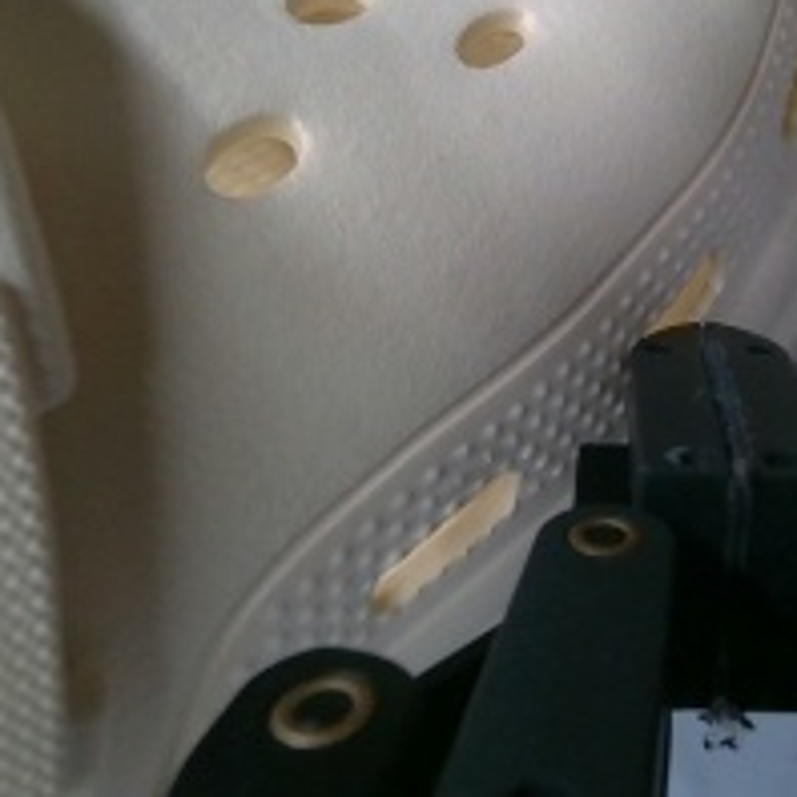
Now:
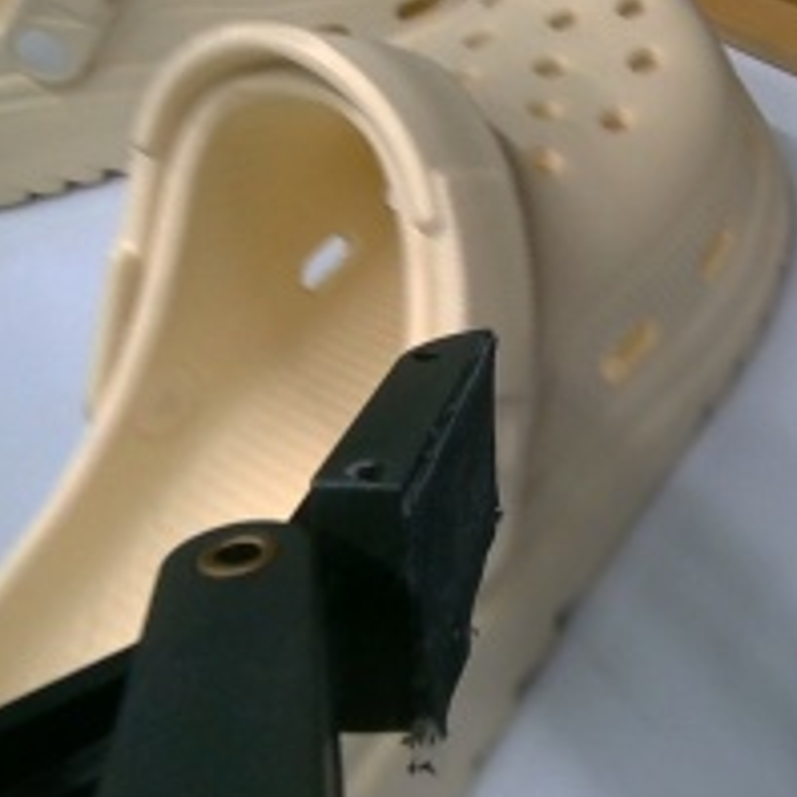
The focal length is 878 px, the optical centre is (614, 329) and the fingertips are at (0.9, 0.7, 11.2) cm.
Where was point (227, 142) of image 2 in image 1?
out of view
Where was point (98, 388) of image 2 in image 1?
out of view
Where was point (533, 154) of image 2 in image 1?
[230, 142]
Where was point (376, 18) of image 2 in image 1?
out of view
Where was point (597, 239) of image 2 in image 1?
[379, 340]
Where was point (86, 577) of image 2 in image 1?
out of view
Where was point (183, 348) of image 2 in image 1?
out of view
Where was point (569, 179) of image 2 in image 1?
[320, 199]
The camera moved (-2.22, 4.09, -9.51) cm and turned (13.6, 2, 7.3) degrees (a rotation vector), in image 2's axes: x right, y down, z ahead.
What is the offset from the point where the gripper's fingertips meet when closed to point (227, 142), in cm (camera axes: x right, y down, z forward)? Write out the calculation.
Same point in image 1: out of view, so can't triangulate
Depth ~ 16.7 cm
Right of the camera = (x - centre x) * depth / focal length = (227 - 614) * 16.7 / 878 = -7.4 cm
Down from the camera = (y - centre y) * depth / focal length = (142 - 329) * 16.7 / 878 = -3.6 cm
Offset = (right, down, depth) - fingertips = (-7.4, -3.6, 16.7) - (0.9, 0.7, 11.2) = (-8.3, -4.3, 5.5) cm
Between the fingers? no
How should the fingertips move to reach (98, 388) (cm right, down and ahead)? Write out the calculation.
Same point in image 1: out of view, so can't triangulate
Depth ~ 17.4 cm
Right of the camera = (x - centre x) * depth / focal length = (98 - 614) * 17.4 / 878 = -10.2 cm
Down from the camera = (y - centre y) * depth / focal length = (388 - 329) * 17.4 / 878 = 1.2 cm
Offset = (right, down, depth) - fingertips = (-10.2, 1.2, 17.4) - (0.9, 0.7, 11.2) = (-11.1, 0.5, 6.2) cm
Between the fingers? no
